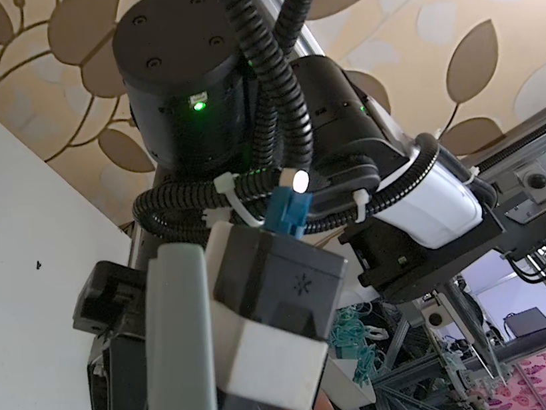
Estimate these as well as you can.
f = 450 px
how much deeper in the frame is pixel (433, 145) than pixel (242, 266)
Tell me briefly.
Looks like 205 millimeters.
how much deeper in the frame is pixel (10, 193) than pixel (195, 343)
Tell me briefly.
Looks like 477 millimeters.
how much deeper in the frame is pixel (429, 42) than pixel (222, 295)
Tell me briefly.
Looks like 578 millimeters.
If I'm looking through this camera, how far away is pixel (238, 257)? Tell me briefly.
Approximately 134 millimeters.
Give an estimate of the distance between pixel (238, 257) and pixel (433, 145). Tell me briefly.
Just about 239 millimeters.
